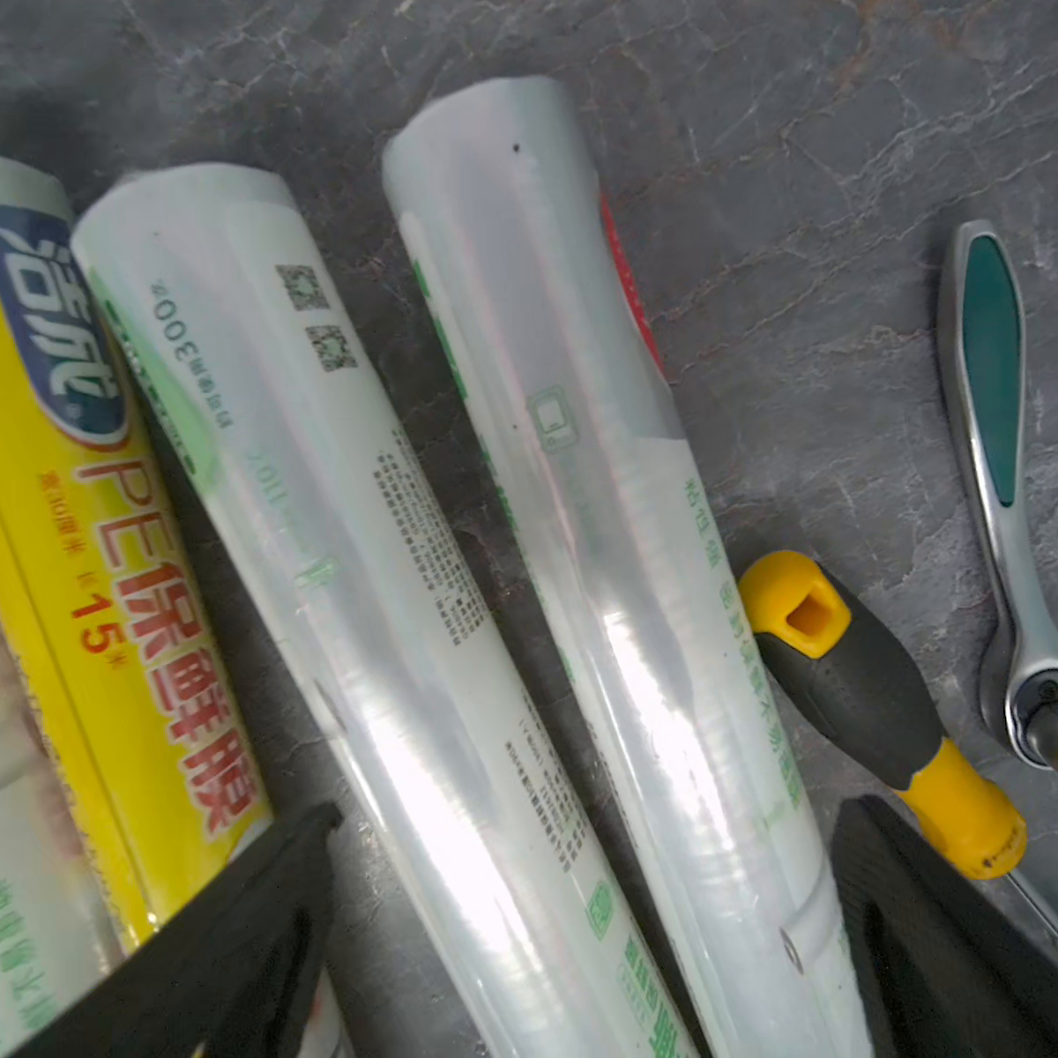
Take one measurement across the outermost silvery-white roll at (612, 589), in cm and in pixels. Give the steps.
Actual span ≈ 4.5 cm
Endpoints: (546, 613), (722, 552)
Span in the image = √((722 − 546)² + (613 − 552)²) = 186 px
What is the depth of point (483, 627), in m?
0.150
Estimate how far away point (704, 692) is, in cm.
14.0
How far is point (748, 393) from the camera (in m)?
0.177
